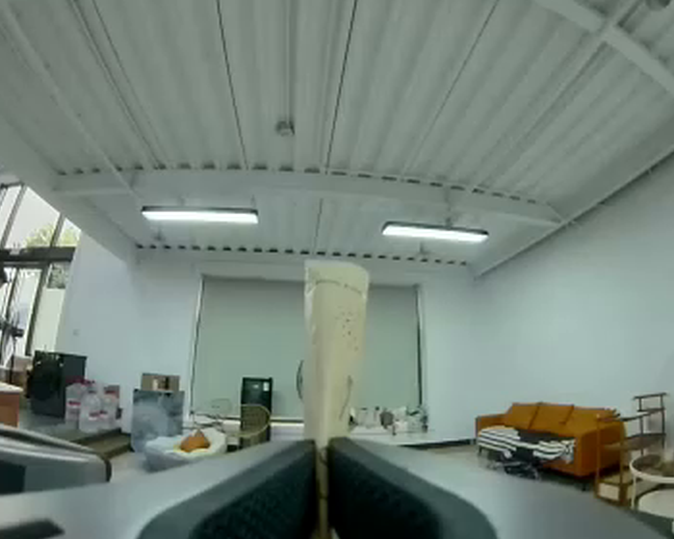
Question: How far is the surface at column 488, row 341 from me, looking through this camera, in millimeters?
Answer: Approximately 4516 millimeters.

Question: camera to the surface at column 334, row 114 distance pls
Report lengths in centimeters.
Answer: Approximately 209.4 centimeters.

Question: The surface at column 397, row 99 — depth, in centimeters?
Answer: About 195.6 centimeters from the camera.

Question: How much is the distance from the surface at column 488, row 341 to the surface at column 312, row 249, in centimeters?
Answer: Around 328.6 centimeters.

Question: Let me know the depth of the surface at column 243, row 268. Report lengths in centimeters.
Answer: Roughly 453.4 centimeters from the viewpoint.

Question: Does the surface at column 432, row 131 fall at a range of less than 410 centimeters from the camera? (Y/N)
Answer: Y

